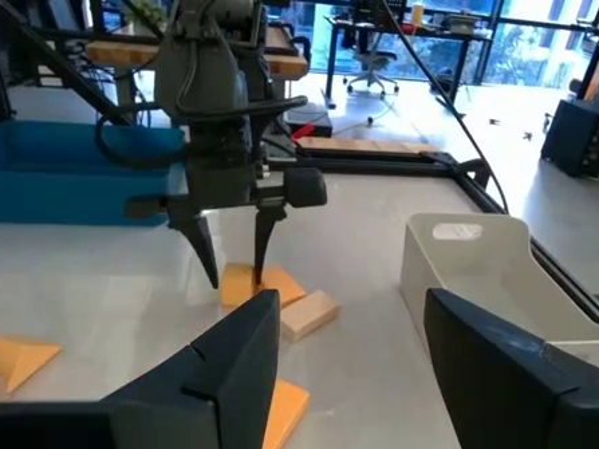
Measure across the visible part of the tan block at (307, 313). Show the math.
Actual span ≈ 3.1 cm
Edges: (299, 300), (316, 328)
Span in the image = √((316 - 299)² + (328 - 300)²) = 33 px
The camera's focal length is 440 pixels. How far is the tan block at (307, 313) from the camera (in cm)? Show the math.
Depth = focal length · actual span / span in the image = 440 · 3.1 / 33 = 41.3 cm
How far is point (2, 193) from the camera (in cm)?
49.1
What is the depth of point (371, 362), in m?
0.39
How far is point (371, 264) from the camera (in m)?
0.52
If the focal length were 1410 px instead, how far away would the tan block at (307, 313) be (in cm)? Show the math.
Depth = focal length · actual span / span in the image = 1410 · 3.1 / 33 = 132.5 cm
